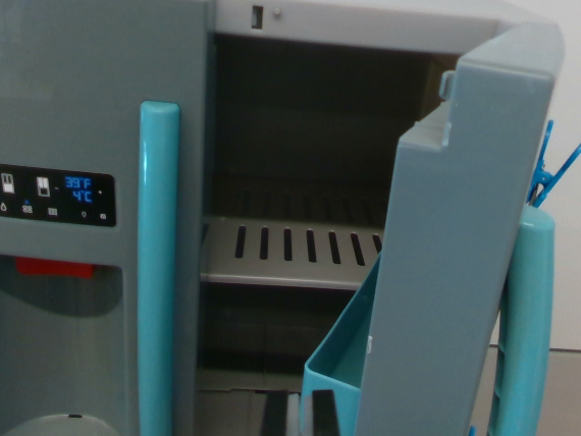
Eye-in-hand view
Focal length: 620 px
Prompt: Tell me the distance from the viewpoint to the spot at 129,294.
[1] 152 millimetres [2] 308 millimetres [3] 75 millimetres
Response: [2]

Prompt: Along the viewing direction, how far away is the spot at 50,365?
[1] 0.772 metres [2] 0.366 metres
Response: [2]

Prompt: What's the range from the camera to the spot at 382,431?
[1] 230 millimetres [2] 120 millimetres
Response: [1]

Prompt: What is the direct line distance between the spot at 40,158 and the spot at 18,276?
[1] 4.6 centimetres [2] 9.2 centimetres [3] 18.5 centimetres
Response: [2]

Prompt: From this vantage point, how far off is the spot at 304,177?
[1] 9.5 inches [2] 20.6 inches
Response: [2]

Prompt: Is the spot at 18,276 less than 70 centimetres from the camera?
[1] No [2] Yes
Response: [2]

